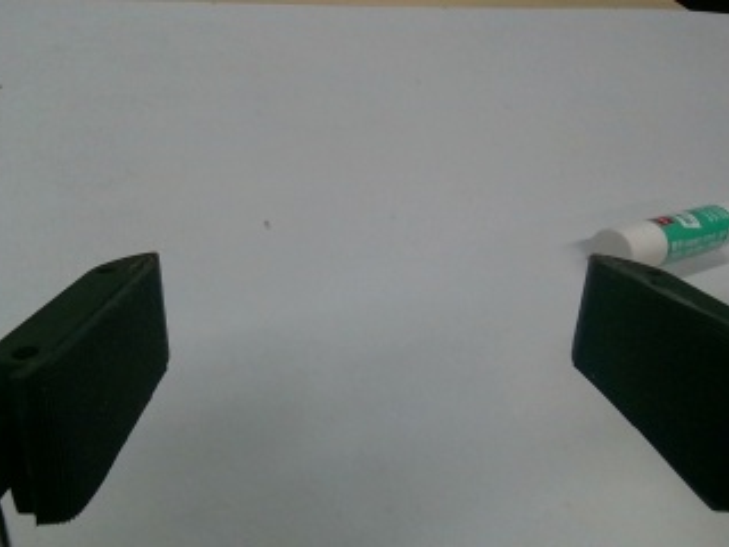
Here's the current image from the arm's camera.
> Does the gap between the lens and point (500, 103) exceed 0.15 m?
Yep.
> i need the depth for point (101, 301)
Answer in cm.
7.6 cm.
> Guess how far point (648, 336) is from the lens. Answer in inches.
3.4 in.
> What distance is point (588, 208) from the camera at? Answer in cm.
29.7 cm.
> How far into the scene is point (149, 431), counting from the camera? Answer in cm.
16.5 cm.
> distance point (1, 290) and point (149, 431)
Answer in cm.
8.5 cm.
